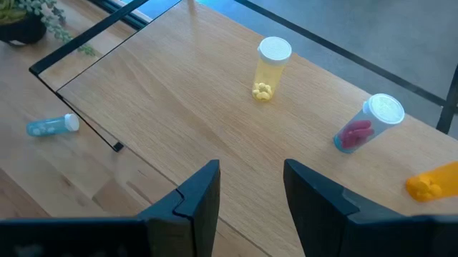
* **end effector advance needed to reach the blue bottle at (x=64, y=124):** 0.230 metres
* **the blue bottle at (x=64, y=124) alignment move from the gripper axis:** 0.266 metres to the left, 0.060 metres down
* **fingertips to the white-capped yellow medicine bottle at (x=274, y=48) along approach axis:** 0.102 metres
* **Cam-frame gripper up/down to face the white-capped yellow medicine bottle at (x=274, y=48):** up
